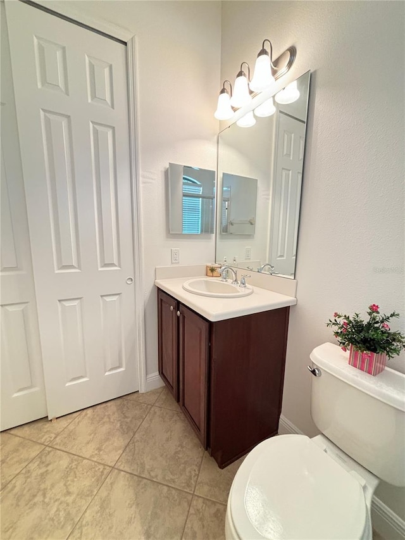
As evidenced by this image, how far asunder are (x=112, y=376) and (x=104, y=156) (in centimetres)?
152

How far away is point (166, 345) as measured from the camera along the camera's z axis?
155 centimetres

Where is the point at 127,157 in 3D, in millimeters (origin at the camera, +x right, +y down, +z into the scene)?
(-498, -744, 1452)

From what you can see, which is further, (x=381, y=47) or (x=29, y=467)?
(x=29, y=467)

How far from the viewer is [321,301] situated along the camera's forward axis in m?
1.09

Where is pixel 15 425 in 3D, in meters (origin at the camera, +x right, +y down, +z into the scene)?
(-1.19, 0.99, 1.40)

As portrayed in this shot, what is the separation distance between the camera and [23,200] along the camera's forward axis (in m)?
1.25

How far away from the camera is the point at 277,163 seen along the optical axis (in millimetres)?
1305

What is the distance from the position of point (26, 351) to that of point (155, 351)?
83cm

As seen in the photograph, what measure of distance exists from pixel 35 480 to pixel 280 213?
192 cm

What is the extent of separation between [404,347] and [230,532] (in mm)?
814

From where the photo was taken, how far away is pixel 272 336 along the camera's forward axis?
3.93 feet

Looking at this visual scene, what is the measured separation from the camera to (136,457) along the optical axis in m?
1.22

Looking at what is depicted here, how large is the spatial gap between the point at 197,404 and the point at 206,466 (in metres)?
0.32

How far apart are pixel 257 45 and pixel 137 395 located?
8.24ft

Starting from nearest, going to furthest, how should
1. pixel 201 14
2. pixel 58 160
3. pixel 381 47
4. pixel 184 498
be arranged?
pixel 381 47, pixel 184 498, pixel 58 160, pixel 201 14

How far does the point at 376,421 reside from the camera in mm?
734

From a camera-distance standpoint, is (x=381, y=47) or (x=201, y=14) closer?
(x=381, y=47)

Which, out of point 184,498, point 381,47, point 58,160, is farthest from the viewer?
point 58,160

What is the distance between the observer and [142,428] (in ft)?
4.61

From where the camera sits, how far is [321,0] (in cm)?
98

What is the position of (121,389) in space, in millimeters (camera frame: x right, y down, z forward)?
(-618, 908, 1661)
